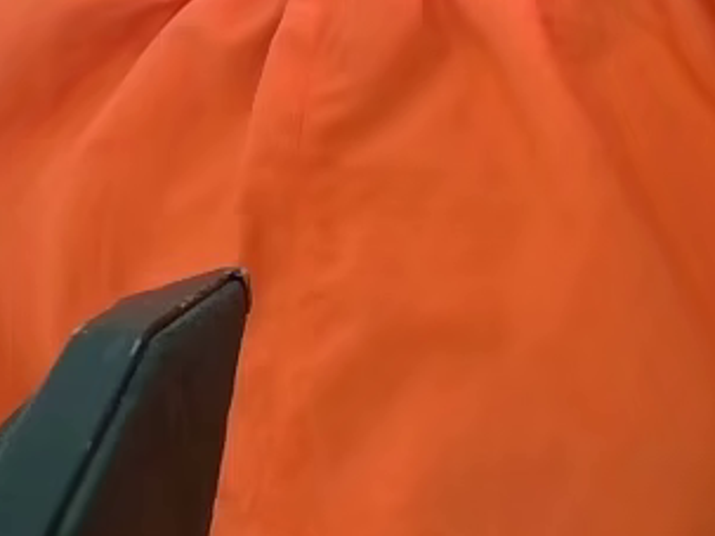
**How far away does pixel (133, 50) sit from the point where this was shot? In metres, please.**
0.254 metres

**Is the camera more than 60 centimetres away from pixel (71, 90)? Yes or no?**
No

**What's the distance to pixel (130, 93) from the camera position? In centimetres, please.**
23.5 centimetres

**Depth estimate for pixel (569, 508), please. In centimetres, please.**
16.3 centimetres

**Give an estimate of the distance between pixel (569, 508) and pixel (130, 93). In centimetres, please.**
14.6 centimetres

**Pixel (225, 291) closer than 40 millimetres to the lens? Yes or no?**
No

